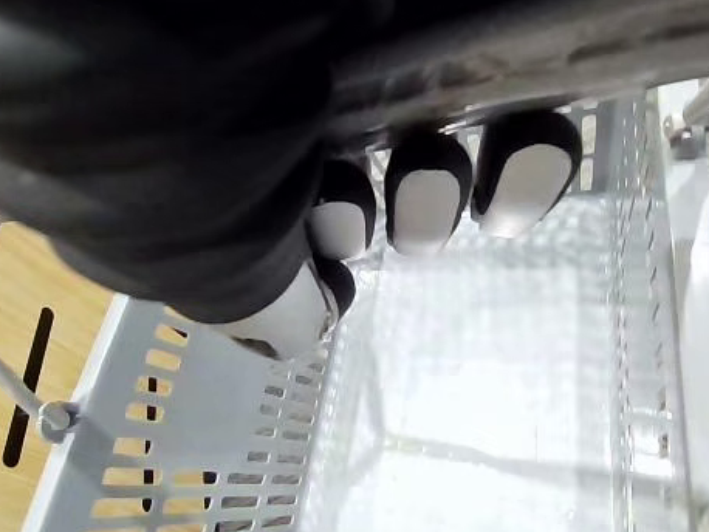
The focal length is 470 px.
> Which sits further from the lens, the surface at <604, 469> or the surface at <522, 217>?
surface at <604, 469>
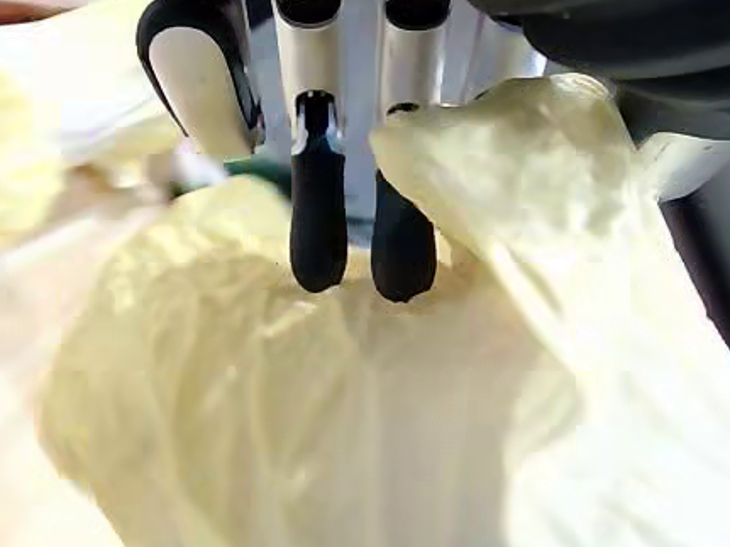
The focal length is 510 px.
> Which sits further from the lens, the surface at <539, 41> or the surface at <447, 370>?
surface at <447, 370>
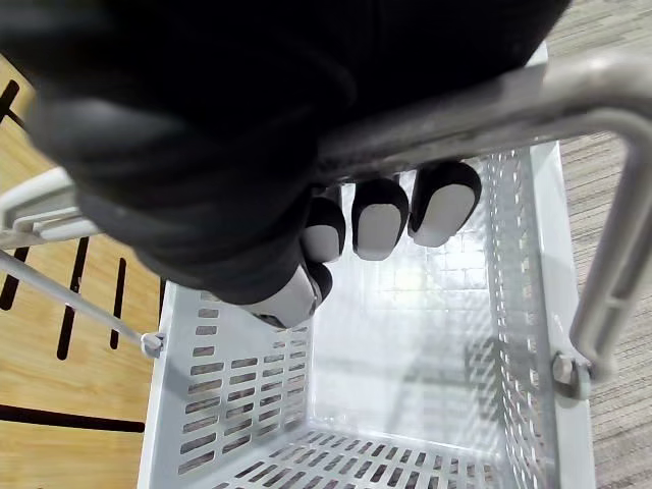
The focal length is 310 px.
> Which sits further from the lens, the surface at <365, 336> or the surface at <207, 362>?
surface at <365, 336>
